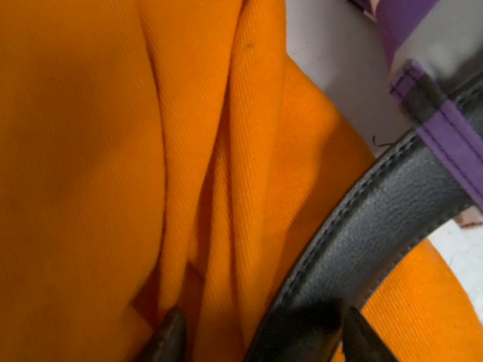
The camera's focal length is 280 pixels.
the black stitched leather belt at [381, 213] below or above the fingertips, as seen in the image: above
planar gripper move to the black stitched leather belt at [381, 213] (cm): 3.6 right, then 3.8 up
